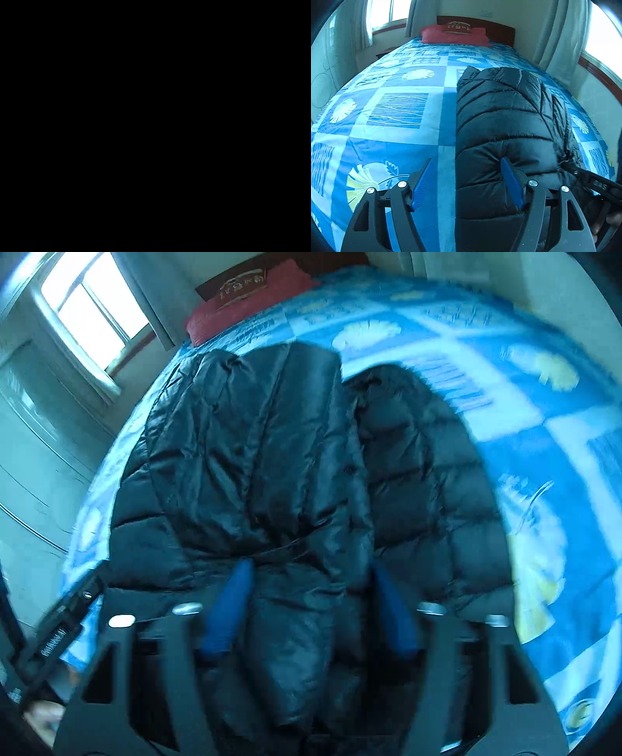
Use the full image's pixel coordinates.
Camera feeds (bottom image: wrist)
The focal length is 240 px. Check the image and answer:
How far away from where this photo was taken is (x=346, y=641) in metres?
0.09

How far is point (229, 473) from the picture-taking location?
5.18 inches

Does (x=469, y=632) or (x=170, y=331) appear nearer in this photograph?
(x=469, y=632)

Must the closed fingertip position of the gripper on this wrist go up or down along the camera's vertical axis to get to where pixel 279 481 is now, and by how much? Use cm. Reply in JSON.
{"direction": "up", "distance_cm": 4.7}

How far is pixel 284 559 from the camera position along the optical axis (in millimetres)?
116

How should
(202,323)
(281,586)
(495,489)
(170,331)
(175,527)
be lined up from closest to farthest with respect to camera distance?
1. (281,586)
2. (175,527)
3. (495,489)
4. (202,323)
5. (170,331)

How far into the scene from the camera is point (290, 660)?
0.276 ft

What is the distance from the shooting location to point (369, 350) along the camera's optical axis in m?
0.32

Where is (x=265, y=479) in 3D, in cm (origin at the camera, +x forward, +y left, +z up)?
(12.5, 2.4, 1.2)

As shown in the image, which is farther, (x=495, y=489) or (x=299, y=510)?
(x=495, y=489)

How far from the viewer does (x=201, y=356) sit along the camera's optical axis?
163 millimetres

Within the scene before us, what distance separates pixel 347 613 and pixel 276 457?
0.284 ft

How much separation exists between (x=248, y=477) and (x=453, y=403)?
0.23 m

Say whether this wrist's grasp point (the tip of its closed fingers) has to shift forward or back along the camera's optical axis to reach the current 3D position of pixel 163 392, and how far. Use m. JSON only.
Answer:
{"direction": "forward", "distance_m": 0.033}

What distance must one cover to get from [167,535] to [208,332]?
1.40 metres

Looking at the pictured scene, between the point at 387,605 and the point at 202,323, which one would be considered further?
the point at 202,323

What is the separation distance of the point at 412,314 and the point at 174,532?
0.56 meters

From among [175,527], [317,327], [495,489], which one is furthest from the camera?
[317,327]

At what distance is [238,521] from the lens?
0.12m

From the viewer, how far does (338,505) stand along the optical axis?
11.8 cm

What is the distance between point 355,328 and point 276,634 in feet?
1.69

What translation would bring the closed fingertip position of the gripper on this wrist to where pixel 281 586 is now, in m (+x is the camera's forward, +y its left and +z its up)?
(-0.023, 0.015, -0.003)

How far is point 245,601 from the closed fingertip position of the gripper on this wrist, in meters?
0.05

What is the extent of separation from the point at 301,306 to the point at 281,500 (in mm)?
910

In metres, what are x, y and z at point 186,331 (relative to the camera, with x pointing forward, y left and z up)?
(1.238, 0.913, 1.243)

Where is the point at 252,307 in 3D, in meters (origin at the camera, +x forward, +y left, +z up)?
(0.929, 0.310, 1.036)

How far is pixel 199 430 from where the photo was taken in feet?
0.46
